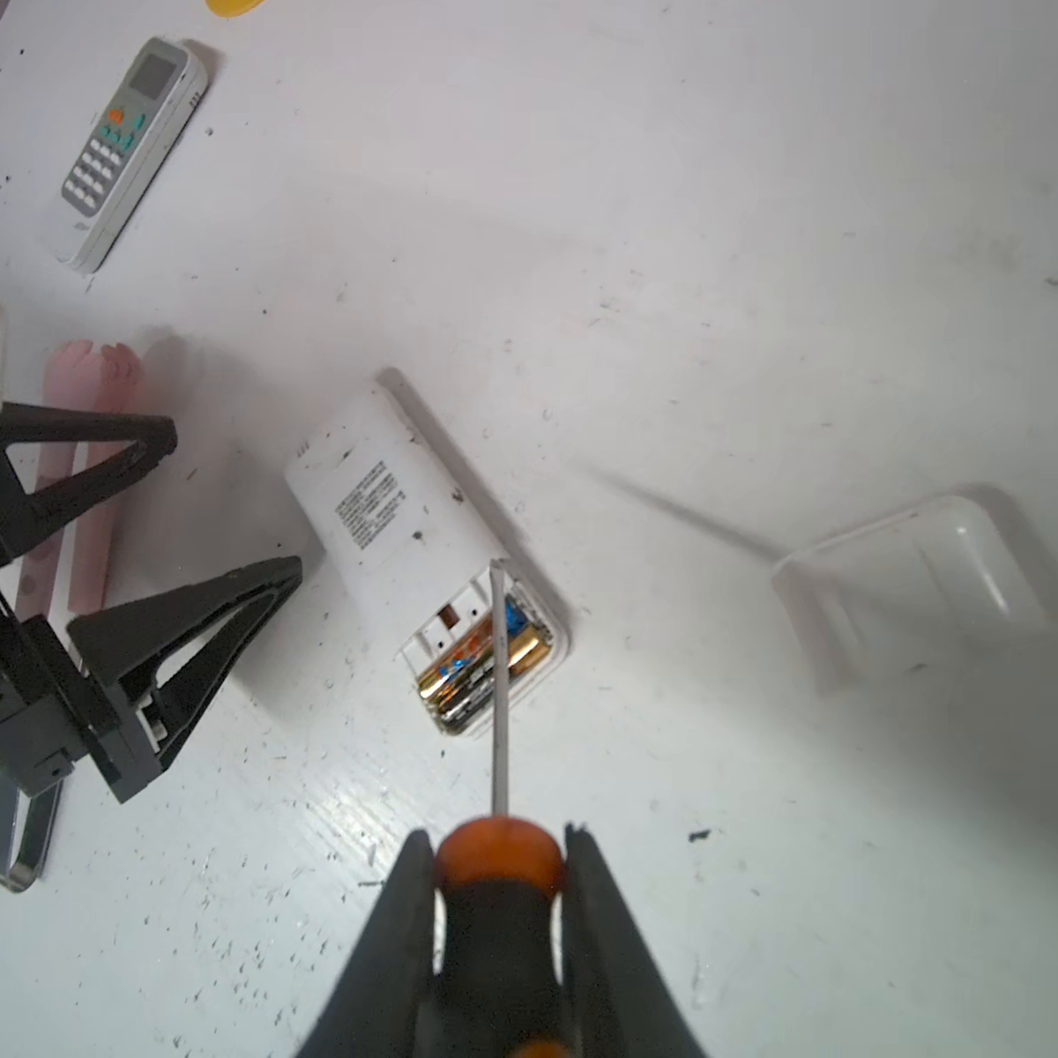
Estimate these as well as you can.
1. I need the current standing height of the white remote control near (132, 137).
1.7 centimeters
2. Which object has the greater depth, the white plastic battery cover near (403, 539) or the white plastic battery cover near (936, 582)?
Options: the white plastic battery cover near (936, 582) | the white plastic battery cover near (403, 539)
the white plastic battery cover near (403, 539)
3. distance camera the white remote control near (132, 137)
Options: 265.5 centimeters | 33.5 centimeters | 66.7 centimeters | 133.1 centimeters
33.5 centimeters
